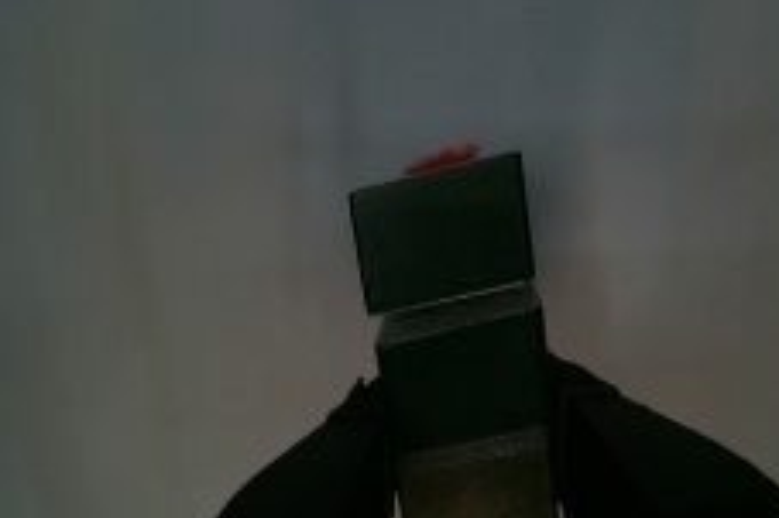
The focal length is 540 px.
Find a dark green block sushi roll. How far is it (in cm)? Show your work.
Location: (440, 248)
Edges: (357, 254), (528, 215)
Size in the image = sqrt((528 - 357)^2 + (254 - 215)^2) = 175 px
True size ≈ 3.7 cm
Distance = focal length * true size / size in the image = 540 * 3.7 / 175 = 11.4 cm
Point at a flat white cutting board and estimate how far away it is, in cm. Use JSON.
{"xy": [207, 94], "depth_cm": 16.7}
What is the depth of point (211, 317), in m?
0.18
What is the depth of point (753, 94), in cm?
15.9
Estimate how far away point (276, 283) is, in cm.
18.0
